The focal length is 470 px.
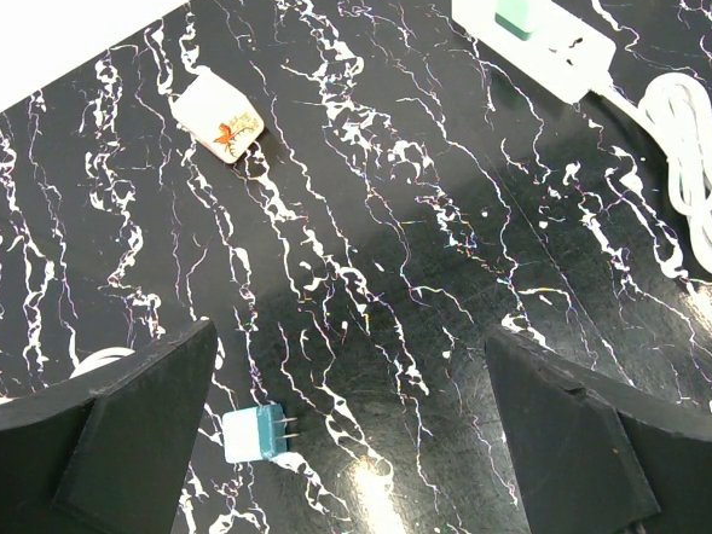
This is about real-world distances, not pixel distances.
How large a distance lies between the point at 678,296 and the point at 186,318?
41.9 centimetres

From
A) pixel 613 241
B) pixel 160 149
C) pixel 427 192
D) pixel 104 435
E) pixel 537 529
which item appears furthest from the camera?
pixel 160 149

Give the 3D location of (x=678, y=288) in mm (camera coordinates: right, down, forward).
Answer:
(249, 16, 359)

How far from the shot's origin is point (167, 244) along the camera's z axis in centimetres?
47.5

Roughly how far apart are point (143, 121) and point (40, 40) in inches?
6.17

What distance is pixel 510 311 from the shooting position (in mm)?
382

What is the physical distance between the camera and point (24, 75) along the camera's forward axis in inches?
22.35

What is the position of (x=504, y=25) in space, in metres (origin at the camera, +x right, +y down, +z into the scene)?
(0.131, -0.212, 0.415)

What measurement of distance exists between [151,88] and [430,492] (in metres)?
0.510

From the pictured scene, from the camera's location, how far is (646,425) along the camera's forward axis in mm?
72

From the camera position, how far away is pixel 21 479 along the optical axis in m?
0.063

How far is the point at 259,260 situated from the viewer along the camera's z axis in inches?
17.58

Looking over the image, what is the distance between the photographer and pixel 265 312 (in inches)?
16.95

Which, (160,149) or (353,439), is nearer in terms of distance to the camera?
(353,439)

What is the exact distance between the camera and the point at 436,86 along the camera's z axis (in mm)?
455

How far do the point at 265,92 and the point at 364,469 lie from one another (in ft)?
1.258

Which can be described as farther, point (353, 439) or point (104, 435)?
point (353, 439)
